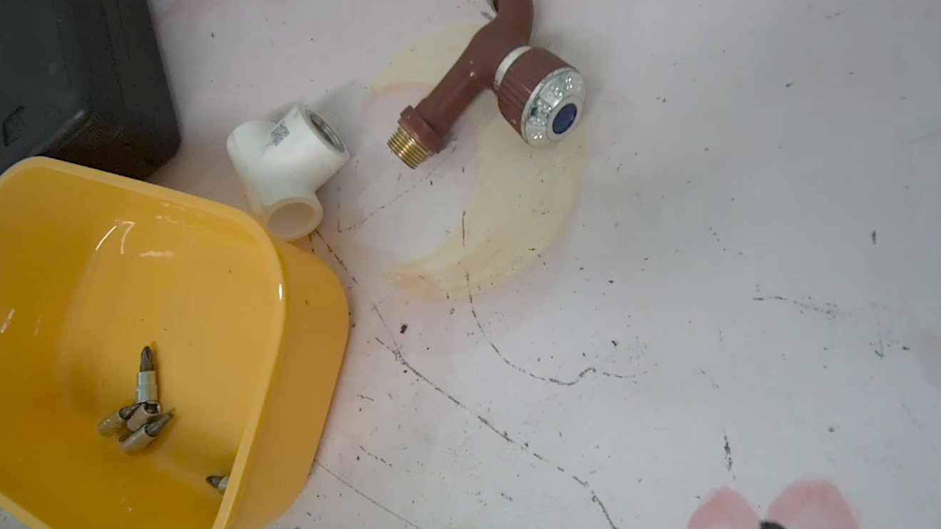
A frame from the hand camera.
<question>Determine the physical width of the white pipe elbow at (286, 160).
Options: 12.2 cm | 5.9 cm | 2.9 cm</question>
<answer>5.9 cm</answer>
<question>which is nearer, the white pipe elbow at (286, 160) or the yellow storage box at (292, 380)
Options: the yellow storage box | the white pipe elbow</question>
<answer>the yellow storage box</answer>
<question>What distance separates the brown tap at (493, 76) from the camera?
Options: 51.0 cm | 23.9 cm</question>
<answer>23.9 cm</answer>
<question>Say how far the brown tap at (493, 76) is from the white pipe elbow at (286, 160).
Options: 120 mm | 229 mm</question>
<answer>120 mm</answer>
